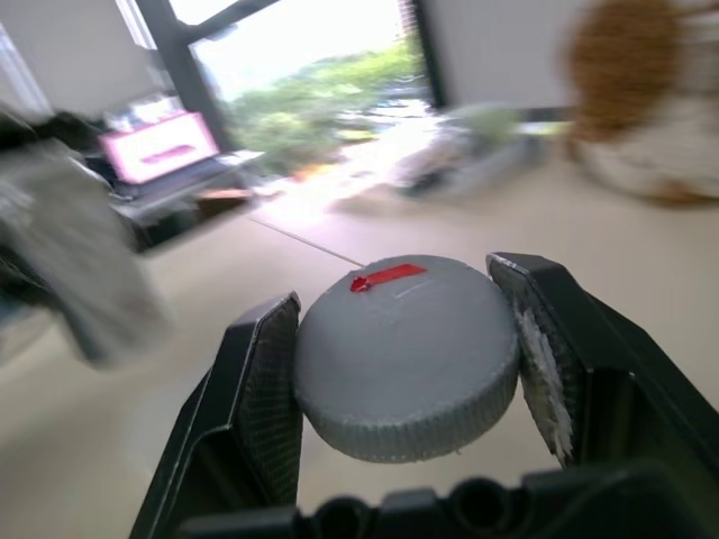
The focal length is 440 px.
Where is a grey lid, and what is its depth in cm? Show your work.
Pixel: (404, 354)
Opposite edges: (294, 370), (518, 347)
Apparent span = sqrt((518 - 294)^2 + (370 - 347)^2) = 225 px
Real span: about 4.1 cm
Depth = focal length * real span / apparent span = 440 * 4.1 / 225 = 8.0 cm
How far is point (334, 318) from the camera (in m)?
0.093
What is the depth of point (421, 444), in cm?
7.1
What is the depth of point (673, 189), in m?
0.316
